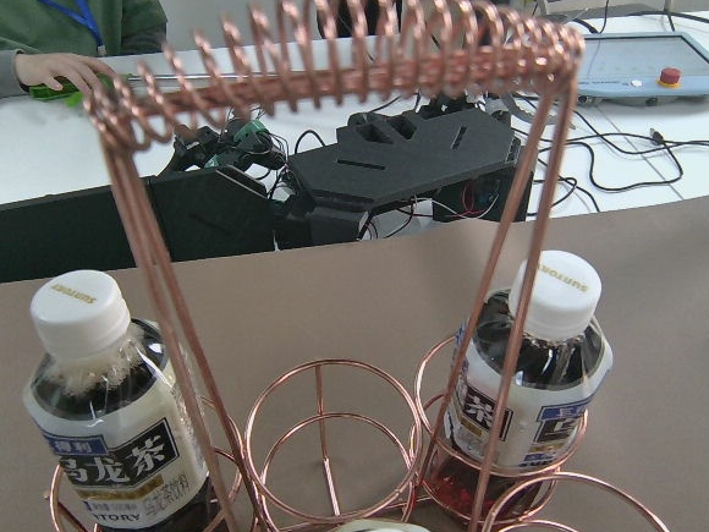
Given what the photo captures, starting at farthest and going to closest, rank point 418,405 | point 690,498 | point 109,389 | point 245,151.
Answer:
point 245,151
point 690,498
point 418,405
point 109,389

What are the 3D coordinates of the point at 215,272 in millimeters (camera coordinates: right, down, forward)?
(-125, 6, 511)

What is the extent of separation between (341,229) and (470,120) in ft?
0.750

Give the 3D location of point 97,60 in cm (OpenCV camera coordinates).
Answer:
(-41.5, -33.2, 91.9)

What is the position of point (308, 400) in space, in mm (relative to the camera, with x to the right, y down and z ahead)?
(-34, 99, 419)

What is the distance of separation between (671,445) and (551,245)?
20.8 centimetres

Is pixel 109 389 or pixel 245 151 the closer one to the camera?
pixel 109 389

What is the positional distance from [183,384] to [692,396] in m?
0.401

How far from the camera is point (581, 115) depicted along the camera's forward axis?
35.56 inches

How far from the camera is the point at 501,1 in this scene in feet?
2.944

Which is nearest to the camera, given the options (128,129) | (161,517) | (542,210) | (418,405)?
(128,129)

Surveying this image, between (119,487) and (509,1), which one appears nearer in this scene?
(119,487)

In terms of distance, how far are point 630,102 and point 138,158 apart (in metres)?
0.768

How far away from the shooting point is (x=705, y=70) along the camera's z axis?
95.0 centimetres

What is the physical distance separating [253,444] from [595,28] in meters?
1.071

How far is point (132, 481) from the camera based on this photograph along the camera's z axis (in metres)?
0.243

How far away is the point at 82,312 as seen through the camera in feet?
0.700

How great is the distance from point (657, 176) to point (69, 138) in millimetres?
856

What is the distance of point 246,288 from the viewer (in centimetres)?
49.7

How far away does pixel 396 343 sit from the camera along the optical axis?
455 mm

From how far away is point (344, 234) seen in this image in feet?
1.784

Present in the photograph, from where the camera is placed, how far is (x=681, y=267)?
516mm

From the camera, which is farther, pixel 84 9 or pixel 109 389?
pixel 84 9
